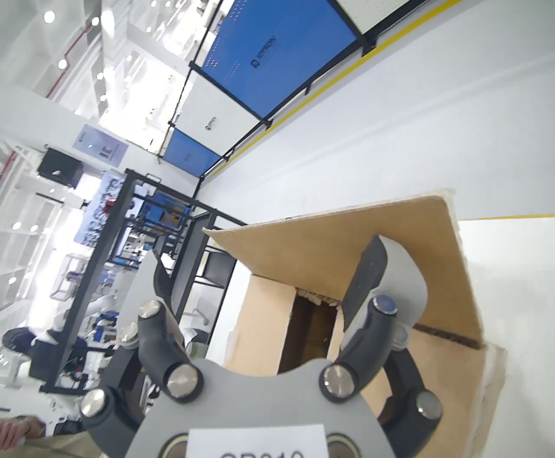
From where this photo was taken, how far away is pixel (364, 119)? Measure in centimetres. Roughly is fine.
154 cm
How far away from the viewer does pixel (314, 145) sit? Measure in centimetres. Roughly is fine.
192 cm
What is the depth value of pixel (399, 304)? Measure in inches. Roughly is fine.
3 in
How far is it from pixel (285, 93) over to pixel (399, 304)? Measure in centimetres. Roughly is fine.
294 cm
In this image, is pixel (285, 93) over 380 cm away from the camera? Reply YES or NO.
NO
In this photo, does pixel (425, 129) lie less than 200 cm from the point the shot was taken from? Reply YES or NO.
YES
